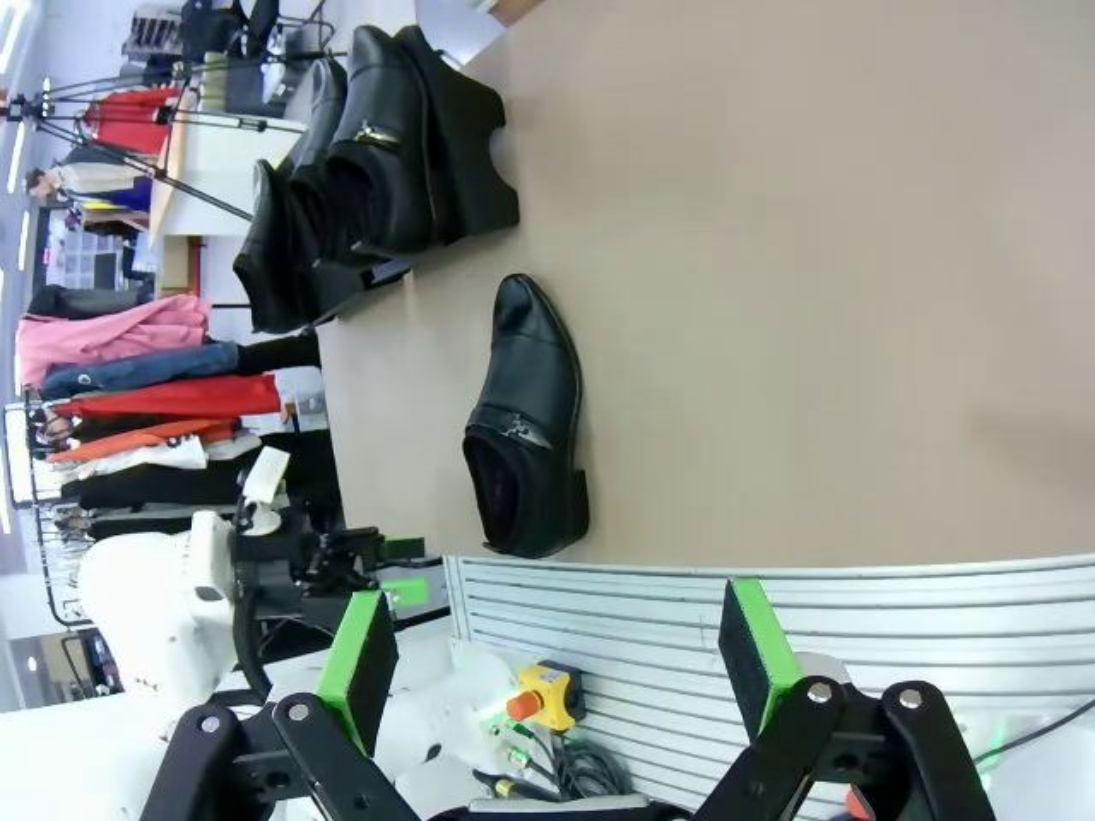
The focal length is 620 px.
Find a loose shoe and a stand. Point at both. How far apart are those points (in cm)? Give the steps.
Loose shoe: at (527, 426), depth ~ 55.2 cm
Stand: at (485, 154), depth ~ 60.7 cm
Difference in the image plane ~ 28.7 cm
Depth difference = 60.7 - 55.2 = 5.5 cm
Distance = sqrt(difference in the image plane**2 + depth difference**2) = sqrt(28.7**2 + 5.5**2) = 29.2 cm
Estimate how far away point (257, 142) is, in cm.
272.0
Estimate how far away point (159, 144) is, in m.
3.262
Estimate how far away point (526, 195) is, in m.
0.621
